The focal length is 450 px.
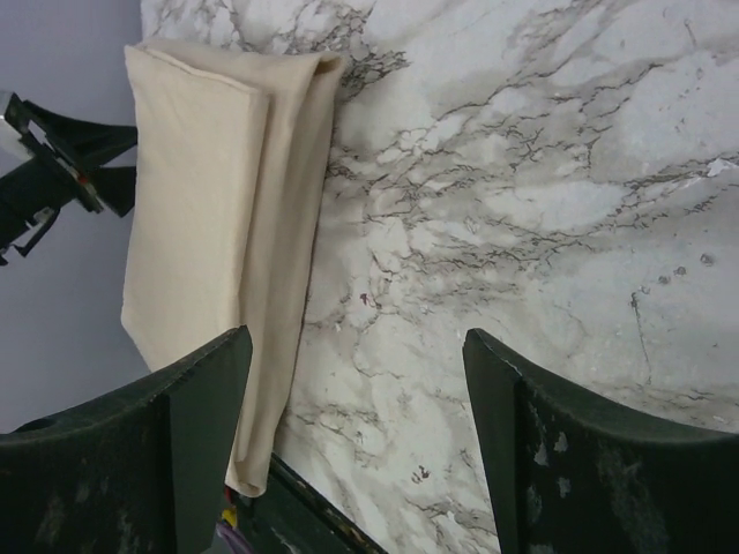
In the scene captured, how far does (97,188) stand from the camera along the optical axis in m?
0.529

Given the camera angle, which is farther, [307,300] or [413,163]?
[307,300]

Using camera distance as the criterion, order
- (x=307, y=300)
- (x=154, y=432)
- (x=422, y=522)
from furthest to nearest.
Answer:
(x=307, y=300), (x=422, y=522), (x=154, y=432)

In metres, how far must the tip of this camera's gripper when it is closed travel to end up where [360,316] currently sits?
0.212

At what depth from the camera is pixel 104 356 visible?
761 millimetres

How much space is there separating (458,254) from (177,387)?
0.214 m

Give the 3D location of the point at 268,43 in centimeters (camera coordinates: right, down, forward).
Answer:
(-9.7, -22.0, 41.5)

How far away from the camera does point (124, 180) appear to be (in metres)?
0.550

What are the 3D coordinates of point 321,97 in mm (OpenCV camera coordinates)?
(-36, -127, 312)

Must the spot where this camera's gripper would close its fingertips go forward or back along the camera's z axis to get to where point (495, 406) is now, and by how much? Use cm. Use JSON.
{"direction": "back", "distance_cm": 4.1}

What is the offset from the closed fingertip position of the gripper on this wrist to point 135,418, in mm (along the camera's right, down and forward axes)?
(-36, 5, -70)

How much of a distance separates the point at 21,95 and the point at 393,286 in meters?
0.647

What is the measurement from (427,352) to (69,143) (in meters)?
0.441

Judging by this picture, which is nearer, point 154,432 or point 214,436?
point 154,432

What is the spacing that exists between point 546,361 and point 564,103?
13.5 cm

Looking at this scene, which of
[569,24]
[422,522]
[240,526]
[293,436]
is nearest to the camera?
[569,24]

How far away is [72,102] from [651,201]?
775 mm

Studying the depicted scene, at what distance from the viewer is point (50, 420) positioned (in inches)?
3.07

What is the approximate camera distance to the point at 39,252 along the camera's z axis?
2.196 feet

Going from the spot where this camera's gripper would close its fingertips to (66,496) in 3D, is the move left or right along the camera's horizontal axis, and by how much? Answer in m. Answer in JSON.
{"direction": "left", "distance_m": 0.036}

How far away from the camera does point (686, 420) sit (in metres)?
0.200

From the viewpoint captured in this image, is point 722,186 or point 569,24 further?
point 569,24

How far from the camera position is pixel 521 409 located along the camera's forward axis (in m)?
0.090

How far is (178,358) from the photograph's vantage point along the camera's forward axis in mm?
460

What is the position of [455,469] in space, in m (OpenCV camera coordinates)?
(0.056, 0.128, 0.305)

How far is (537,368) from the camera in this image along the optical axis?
0.105m

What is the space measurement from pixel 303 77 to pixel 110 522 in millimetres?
280
